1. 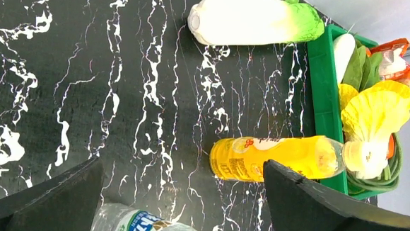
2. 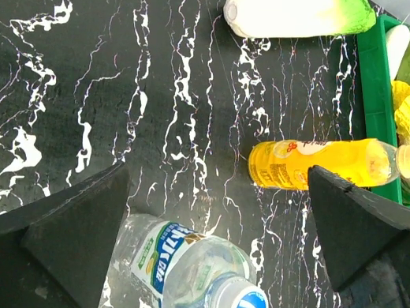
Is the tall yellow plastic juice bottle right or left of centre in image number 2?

Right.

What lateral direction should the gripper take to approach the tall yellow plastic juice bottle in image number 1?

Right.

